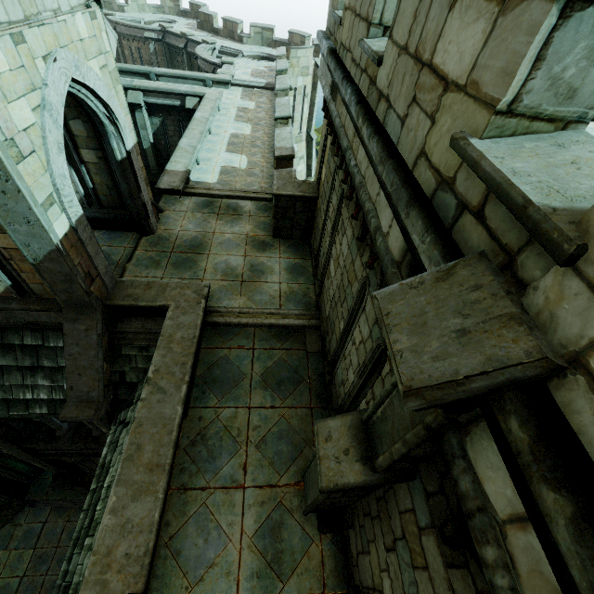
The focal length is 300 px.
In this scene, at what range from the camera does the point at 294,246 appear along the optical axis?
8.94m

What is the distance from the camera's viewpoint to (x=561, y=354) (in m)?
1.10

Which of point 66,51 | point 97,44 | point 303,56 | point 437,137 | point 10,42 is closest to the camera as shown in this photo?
point 437,137

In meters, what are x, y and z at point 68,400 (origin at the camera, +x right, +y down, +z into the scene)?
(-4.70, 2.13, 6.11)

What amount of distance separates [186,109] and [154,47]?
62.5 ft

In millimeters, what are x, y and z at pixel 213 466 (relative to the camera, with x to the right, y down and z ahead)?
(-1395, 2845, 4988)

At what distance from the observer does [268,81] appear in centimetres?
2020

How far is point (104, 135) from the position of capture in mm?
6562

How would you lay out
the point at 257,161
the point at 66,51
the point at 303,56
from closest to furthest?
1. the point at 66,51
2. the point at 257,161
3. the point at 303,56

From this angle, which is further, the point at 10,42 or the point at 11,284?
the point at 11,284

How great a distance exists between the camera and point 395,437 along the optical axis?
7.45 ft

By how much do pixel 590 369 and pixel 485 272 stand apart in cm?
55

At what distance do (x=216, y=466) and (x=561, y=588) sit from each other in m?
4.96

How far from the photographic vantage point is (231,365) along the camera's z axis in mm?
6242

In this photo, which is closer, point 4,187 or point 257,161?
point 4,187

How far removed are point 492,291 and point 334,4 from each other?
7203mm

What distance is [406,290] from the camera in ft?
5.16

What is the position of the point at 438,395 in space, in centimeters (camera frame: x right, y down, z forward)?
(59, 41, 123)

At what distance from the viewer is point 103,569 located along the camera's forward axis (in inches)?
141

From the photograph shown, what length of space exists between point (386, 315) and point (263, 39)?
1392 inches

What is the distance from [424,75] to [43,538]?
18.3m

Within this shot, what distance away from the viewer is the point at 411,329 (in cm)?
143

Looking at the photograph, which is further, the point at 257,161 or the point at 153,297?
the point at 257,161
